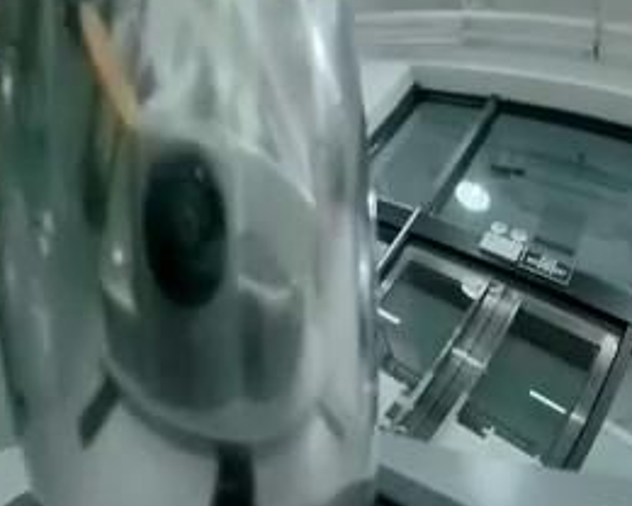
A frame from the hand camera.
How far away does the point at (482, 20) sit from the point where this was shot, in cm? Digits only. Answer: 335.2
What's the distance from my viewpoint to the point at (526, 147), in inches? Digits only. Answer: 134.3
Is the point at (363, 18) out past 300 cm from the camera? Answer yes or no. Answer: Yes
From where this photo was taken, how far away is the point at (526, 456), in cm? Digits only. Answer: 194.1
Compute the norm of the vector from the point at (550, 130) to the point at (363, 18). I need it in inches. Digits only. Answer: 99.3
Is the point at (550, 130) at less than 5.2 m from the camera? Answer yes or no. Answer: Yes
